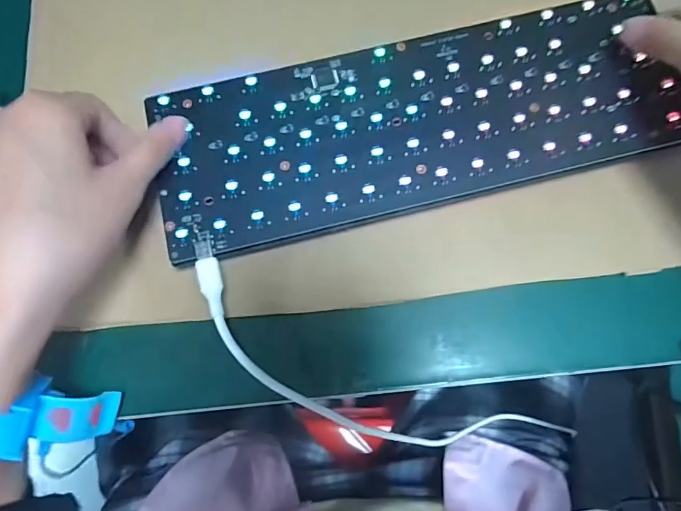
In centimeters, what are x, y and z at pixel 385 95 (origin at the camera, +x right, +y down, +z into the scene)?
(2.4, -8.5, 23.9)

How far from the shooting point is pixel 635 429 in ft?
1.686

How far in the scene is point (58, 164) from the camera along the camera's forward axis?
173 mm

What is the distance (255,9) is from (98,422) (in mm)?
254

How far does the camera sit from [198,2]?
27.6 cm

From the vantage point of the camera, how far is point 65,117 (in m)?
0.181

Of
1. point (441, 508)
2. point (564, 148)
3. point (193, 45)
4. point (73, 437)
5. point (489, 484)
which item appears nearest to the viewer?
point (73, 437)

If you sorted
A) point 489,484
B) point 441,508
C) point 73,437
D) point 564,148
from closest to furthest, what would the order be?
point 73,437
point 564,148
point 441,508
point 489,484

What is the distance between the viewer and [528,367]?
0.734ft

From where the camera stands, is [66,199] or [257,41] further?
[257,41]

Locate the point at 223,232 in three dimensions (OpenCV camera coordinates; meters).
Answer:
(-0.058, -0.011, 0.220)

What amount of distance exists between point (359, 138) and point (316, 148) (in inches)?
0.91

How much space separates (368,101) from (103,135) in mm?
136

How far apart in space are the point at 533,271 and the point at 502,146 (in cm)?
6.7

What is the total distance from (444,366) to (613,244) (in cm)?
10.9

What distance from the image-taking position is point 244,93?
24.1cm

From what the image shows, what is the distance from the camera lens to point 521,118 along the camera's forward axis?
23.4 centimetres

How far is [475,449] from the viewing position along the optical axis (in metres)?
0.414

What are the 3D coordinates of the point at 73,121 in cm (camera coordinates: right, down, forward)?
(-10.9, -5.5, 18.3)

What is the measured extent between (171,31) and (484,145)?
19.4 centimetres

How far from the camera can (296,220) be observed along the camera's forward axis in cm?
22.2

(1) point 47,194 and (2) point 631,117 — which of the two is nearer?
(1) point 47,194

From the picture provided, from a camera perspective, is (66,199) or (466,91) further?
(466,91)
